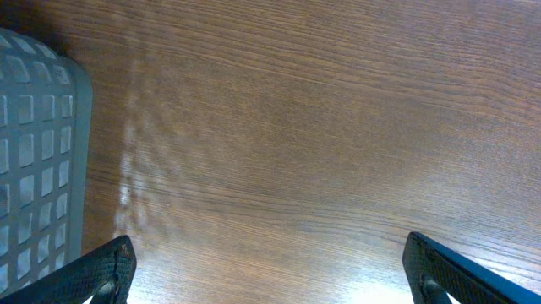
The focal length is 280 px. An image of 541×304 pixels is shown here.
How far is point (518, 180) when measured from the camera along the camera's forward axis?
29.3 centimetres

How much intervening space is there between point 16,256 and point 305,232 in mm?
278

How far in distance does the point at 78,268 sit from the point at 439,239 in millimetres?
352

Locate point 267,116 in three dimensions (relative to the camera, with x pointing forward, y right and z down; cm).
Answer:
(30.3, -0.5, -4.0)

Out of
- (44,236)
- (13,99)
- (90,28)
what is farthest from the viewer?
(90,28)

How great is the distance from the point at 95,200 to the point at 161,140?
4.80 inches

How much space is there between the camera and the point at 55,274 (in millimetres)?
66

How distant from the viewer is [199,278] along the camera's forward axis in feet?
1.16

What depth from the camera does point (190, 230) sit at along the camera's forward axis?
340 mm

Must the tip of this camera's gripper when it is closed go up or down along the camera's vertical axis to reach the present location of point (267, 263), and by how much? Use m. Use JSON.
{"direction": "down", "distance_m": 0.103}

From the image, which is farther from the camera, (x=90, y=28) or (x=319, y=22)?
(x=90, y=28)

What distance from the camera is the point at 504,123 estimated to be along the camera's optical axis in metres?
0.28

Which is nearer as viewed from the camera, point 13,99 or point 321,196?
point 13,99

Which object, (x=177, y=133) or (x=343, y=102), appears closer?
(x=343, y=102)

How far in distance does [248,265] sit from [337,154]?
17.7 centimetres

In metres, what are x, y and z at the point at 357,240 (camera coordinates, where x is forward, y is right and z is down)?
(0.323, 0.102, 0.103)

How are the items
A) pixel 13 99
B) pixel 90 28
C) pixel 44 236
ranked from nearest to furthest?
pixel 13 99, pixel 44 236, pixel 90 28

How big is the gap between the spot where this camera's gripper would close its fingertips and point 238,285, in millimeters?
292

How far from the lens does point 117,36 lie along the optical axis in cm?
30.1

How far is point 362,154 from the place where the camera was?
30.3 centimetres

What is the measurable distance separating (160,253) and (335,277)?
0.731 feet

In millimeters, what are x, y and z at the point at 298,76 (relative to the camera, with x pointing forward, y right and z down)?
(292, 29, -81)

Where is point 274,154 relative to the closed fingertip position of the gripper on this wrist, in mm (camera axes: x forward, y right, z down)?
(216, 4, -32)

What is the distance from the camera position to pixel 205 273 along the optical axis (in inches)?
13.80

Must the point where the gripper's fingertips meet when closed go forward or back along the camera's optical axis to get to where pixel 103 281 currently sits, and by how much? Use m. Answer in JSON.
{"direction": "back", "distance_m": 0.017}

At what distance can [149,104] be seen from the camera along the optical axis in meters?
0.31

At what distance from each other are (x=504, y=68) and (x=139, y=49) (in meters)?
0.38
